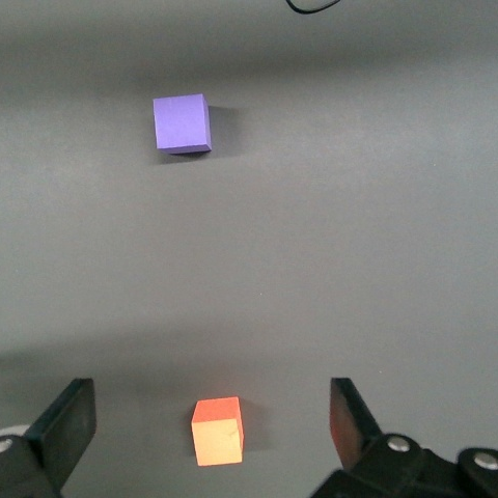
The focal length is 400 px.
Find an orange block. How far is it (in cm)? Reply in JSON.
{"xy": [216, 430], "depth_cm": 52.7}
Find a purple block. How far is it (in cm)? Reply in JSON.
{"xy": [182, 122], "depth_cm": 48.3}
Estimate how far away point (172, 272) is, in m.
0.564
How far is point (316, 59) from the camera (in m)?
0.519
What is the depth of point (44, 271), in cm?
57.4
